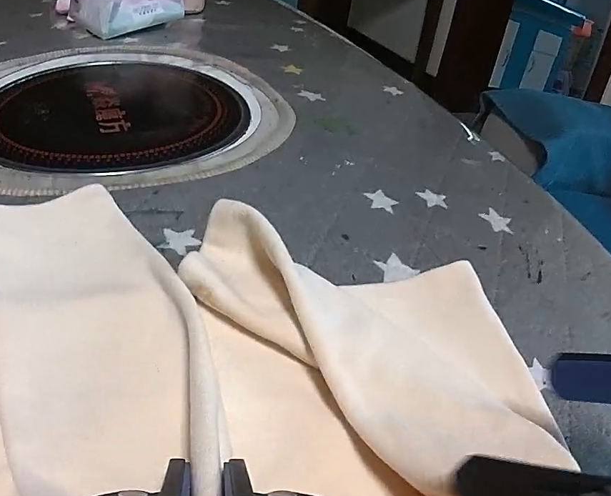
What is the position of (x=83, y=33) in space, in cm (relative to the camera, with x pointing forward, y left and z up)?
(57.3, 25.4, 27.4)

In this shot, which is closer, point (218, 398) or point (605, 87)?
point (218, 398)

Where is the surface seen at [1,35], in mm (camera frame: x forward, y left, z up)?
(559, 364, 290)

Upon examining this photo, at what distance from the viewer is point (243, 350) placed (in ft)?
0.714

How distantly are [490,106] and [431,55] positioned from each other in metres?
1.417

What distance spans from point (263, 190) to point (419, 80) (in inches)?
97.57

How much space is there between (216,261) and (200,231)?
50 millimetres

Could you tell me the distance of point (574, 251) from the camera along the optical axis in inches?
14.92

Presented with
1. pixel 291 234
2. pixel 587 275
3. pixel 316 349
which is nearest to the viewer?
pixel 316 349

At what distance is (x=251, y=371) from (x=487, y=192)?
0.281 m

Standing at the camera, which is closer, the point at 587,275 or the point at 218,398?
the point at 218,398

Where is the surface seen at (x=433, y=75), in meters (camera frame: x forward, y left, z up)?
(2.525, -0.658, 0.873)

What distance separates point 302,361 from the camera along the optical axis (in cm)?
21.8

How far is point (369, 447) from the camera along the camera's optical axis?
0.614ft

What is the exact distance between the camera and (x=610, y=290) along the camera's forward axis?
34.9 cm

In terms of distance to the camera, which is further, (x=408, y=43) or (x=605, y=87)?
(x=408, y=43)

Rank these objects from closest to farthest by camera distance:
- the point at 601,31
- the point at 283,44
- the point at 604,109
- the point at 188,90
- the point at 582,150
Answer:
the point at 188,90 → the point at 283,44 → the point at 582,150 → the point at 604,109 → the point at 601,31

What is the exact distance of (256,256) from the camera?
251 mm

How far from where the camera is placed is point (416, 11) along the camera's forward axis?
8.219 feet

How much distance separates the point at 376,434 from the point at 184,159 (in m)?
0.241

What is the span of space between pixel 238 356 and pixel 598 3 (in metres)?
4.048

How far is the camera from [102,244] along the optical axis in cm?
24.9

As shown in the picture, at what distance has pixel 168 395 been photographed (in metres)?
0.185
